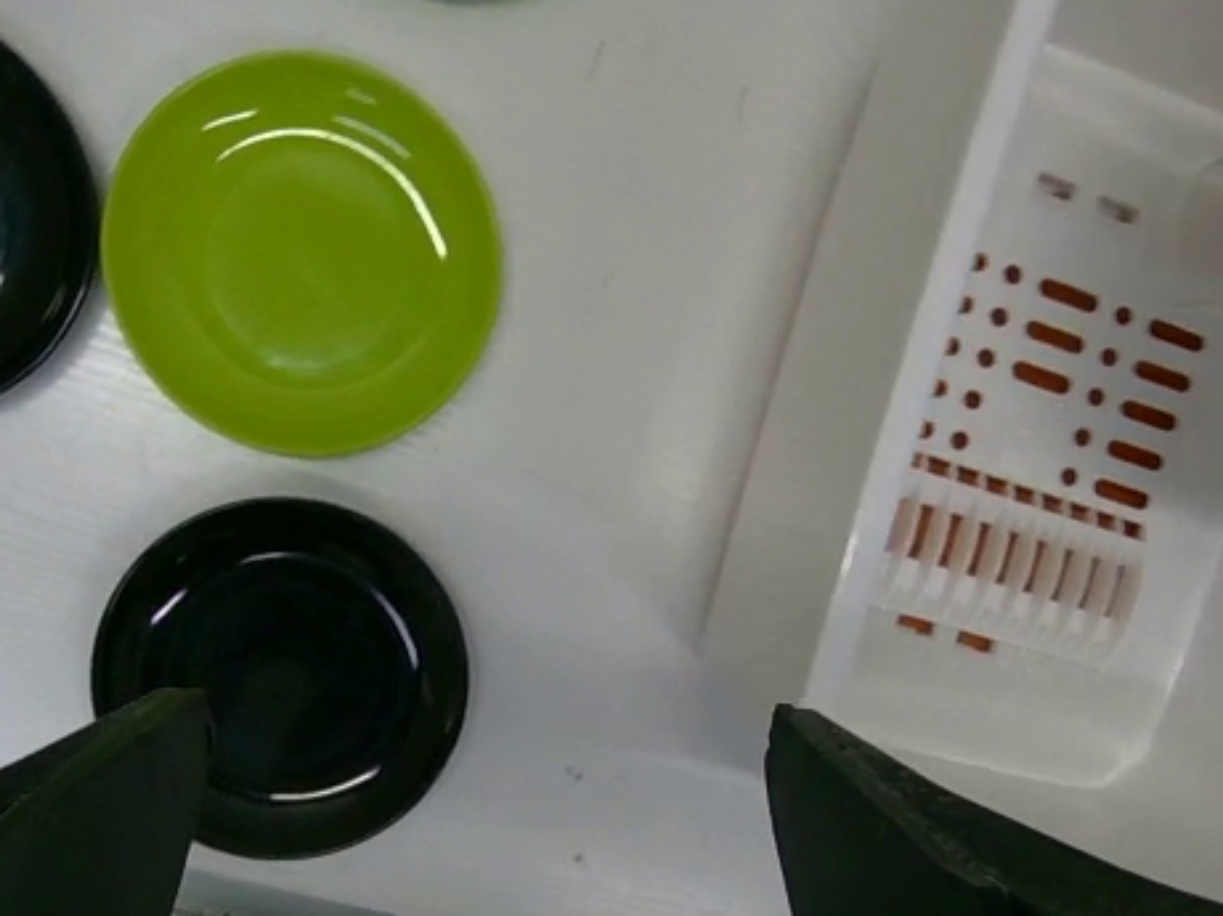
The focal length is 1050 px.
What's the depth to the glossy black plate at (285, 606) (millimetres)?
Approx. 431 mm.
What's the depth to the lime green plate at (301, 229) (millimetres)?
Approx. 410 mm.
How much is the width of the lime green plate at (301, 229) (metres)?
Approx. 0.152 m.
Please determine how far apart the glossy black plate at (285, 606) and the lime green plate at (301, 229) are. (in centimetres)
Approx. 15.0 cm.
